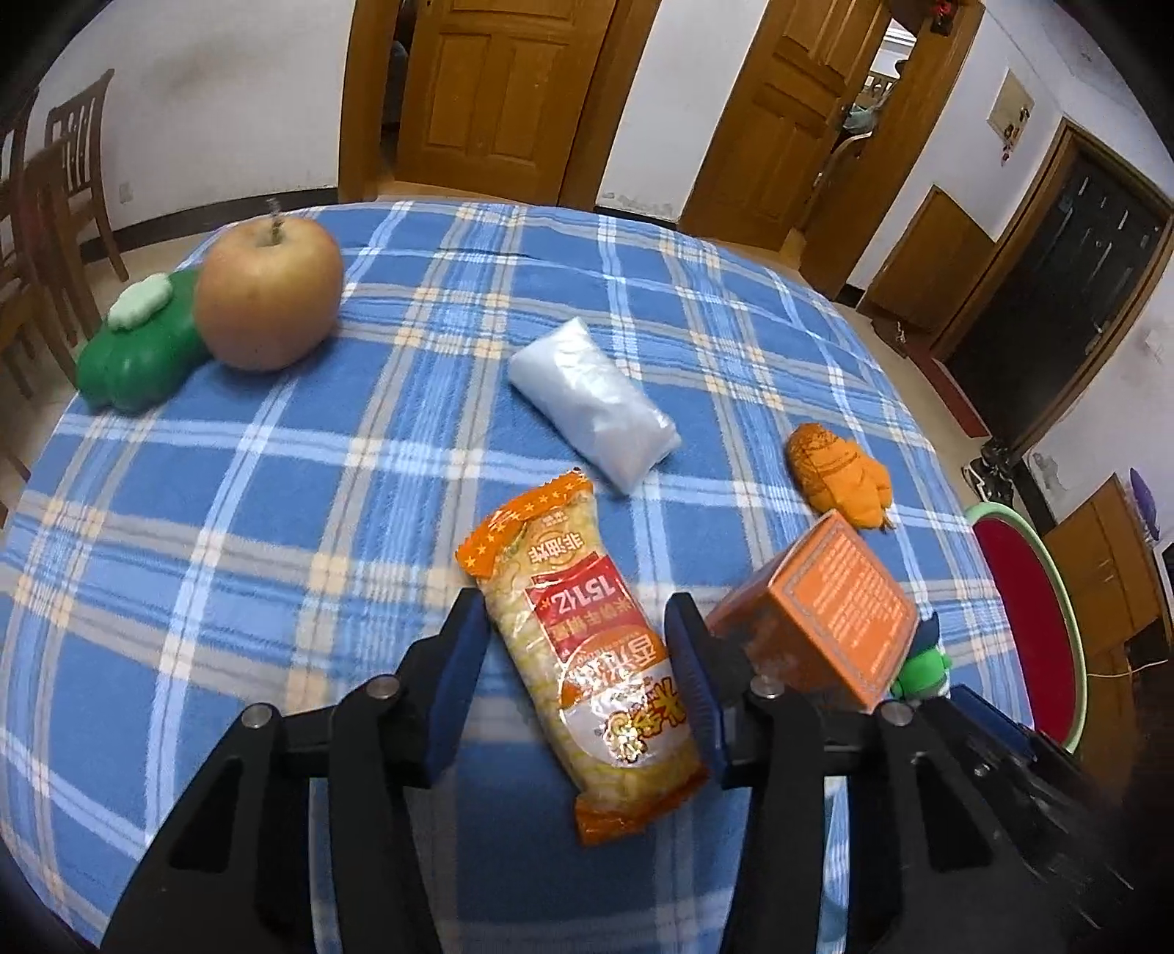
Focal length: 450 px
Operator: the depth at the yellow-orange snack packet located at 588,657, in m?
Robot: The depth is 0.106 meters.
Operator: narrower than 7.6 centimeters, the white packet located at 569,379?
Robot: Yes.
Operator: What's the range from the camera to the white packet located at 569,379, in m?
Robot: Roughly 0.161 meters.
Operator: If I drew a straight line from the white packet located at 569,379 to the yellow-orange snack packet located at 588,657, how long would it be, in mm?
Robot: Looks like 98 millimeters.
